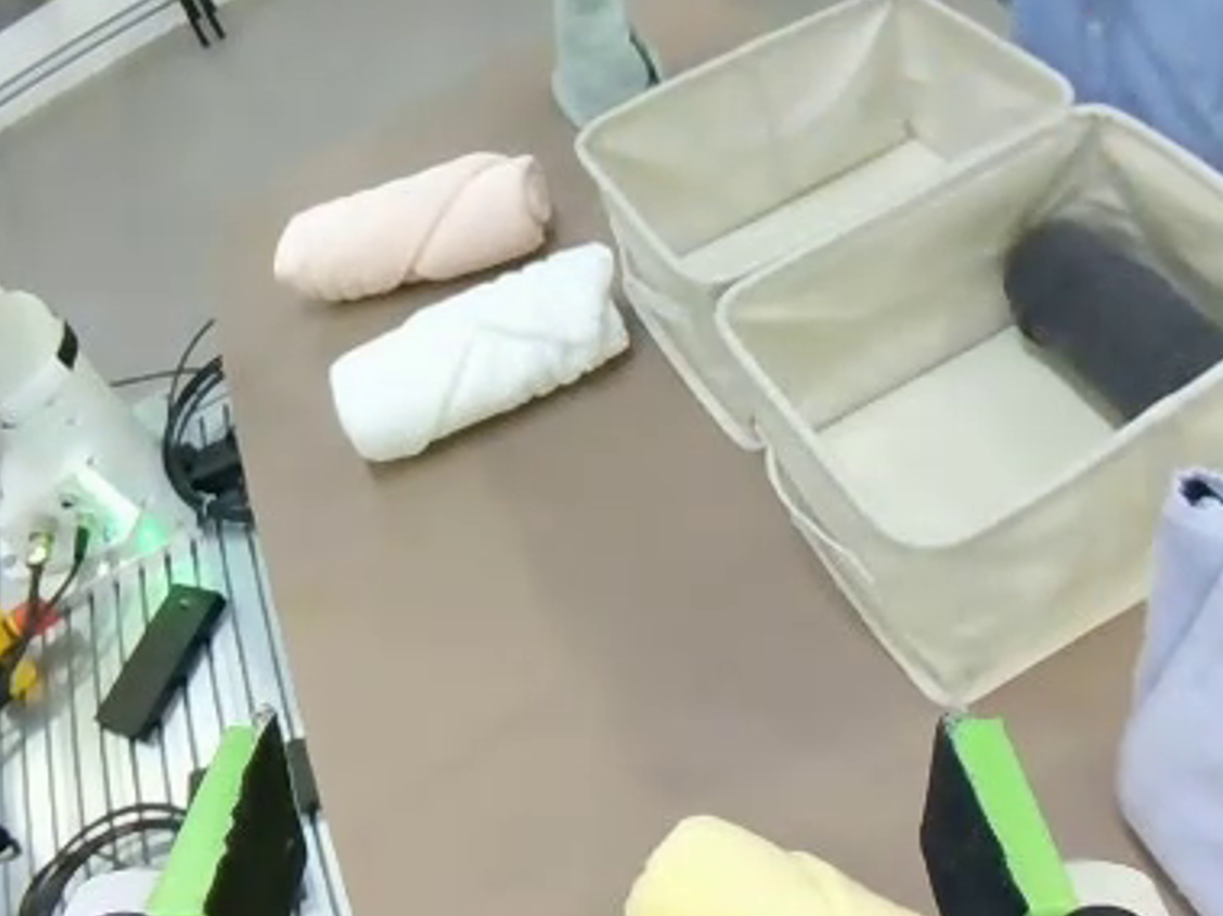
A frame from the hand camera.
The estimated width of the white roll at (508, 340) is 85 millimetres.
Measured end to end, the white roll at (508, 340) is approximately 203 millimetres.
The scene depth at the dark grey roll at (1095, 308) is 642 millimetres.
